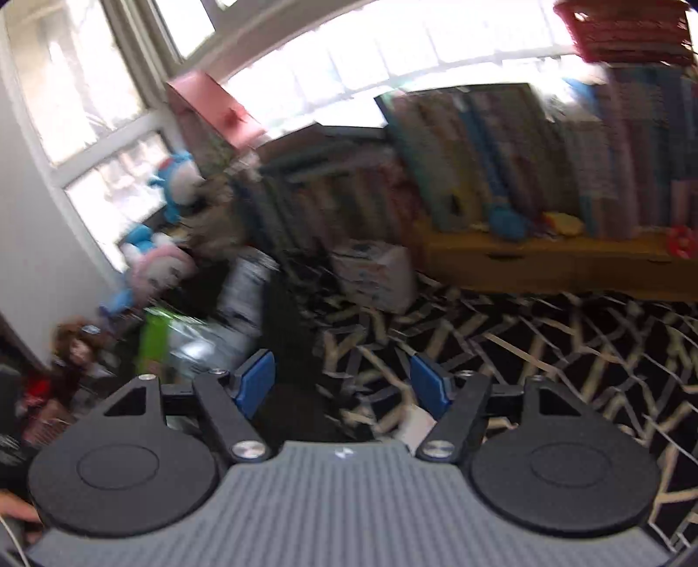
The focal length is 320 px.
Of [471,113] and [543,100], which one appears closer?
[543,100]

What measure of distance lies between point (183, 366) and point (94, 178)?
740mm

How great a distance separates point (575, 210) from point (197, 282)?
0.52 m

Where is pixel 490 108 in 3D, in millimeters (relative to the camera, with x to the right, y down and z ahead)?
(195, -227, 362)

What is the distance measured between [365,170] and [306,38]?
0.42 meters

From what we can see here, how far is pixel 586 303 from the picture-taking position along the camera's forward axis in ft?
1.11

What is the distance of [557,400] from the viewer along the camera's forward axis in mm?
69

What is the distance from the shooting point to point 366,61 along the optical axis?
59.4 cm

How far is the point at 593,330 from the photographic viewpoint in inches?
13.10

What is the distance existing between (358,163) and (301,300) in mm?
292

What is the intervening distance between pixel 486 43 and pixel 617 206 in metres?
0.39

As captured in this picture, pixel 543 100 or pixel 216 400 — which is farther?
pixel 543 100

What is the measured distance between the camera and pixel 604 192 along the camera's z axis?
0.30 metres

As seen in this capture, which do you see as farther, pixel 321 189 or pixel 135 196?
pixel 135 196

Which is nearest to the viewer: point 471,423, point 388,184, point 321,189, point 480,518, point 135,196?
point 480,518

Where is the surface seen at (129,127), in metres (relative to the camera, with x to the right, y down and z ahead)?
(-0.640, -0.450, 0.737)

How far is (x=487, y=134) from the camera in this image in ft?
1.27

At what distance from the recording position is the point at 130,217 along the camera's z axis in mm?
798

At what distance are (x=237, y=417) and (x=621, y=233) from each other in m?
0.47

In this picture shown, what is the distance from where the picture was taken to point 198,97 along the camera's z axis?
22.95 inches

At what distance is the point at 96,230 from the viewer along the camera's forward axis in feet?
2.33

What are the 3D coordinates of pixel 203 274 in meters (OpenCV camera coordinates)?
(-0.171, -0.004, 0.370)

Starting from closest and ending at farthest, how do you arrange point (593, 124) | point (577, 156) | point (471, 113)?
point (593, 124) < point (577, 156) < point (471, 113)
